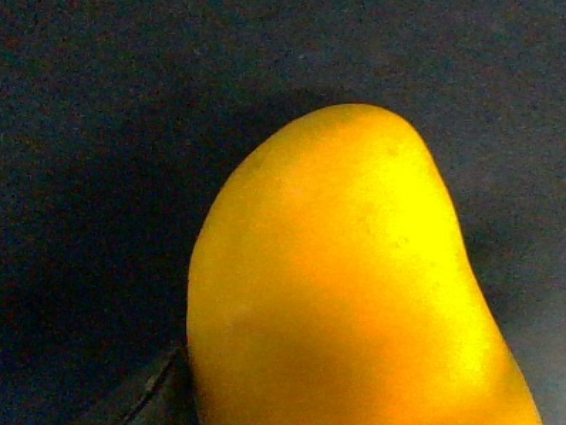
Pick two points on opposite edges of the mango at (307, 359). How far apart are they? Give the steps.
Physical size ≈ 5.2 cm
Endpoints: (195, 380), (497, 325)
Size in pixels = √((497 - 195)² + (380 - 325)²) = 307 px
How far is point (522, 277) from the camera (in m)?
0.144
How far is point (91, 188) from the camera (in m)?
0.142
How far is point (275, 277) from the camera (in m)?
0.088
